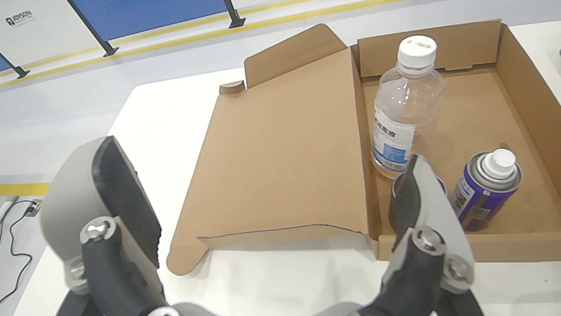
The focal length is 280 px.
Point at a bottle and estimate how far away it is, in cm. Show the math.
Position in the image: (410, 92)
Endpoints: (375, 99), (437, 115)
Apparent size = sqrt((437 - 375)**2 + (115 - 99)**2) = 64 px
Real size ~ 5.9 cm
Distance = focal length * real size / apparent size = 280 * 5.9 / 64 = 25.8 cm
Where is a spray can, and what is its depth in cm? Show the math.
Position in the image: (492, 176)
Endpoints: (464, 170), (503, 203)
Apparent size = sqrt((503 - 464)**2 + (203 - 170)**2) = 51 px
Real size ~ 4.4 cm
Distance = focal length * real size / apparent size = 280 * 4.4 / 51 = 24.2 cm
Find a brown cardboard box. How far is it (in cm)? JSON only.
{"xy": [285, 168], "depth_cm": 37.3}
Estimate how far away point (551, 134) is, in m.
0.303
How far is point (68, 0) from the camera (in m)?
2.578
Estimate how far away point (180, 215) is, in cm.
41.7
